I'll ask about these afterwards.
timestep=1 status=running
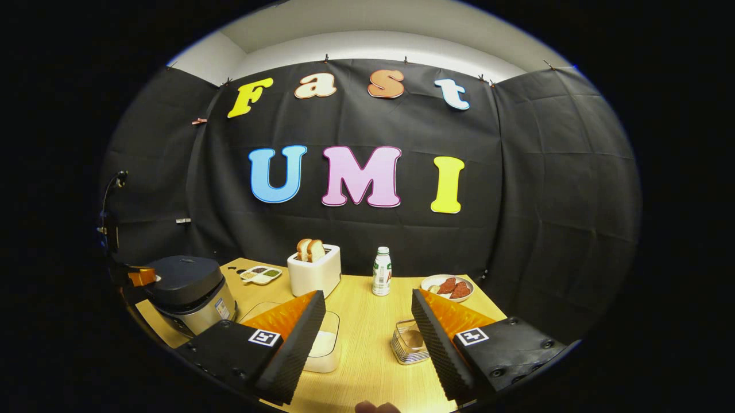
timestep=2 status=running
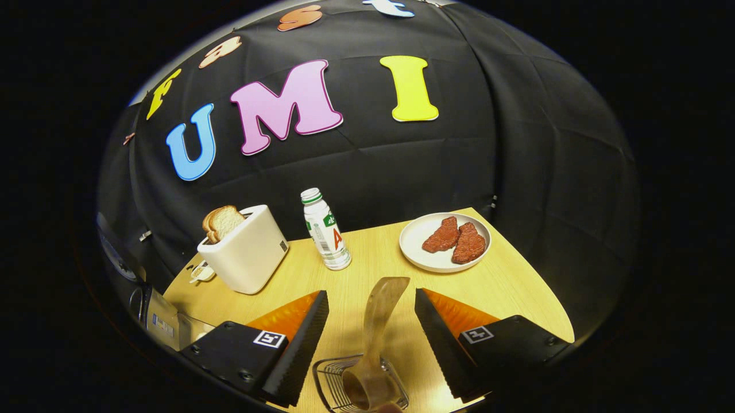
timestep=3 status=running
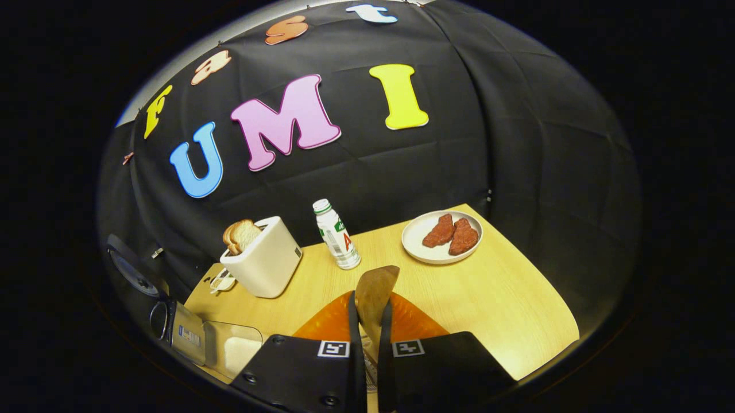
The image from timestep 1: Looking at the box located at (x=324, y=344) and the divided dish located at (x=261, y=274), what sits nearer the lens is the box.
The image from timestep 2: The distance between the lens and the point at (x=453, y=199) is 0.663 metres.
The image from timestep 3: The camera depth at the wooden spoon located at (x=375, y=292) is 0.115 metres.
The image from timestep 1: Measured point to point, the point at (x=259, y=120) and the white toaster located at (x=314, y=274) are 0.928 metres apart.
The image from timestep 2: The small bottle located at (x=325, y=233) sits 0.345 metres from the camera.
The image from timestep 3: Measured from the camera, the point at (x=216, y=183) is 0.542 metres away.
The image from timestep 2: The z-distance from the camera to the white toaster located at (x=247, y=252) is 0.337 metres.
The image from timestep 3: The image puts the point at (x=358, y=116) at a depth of 0.551 metres.
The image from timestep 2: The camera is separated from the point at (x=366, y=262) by 0.398 metres.
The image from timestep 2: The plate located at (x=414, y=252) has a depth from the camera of 0.375 metres.
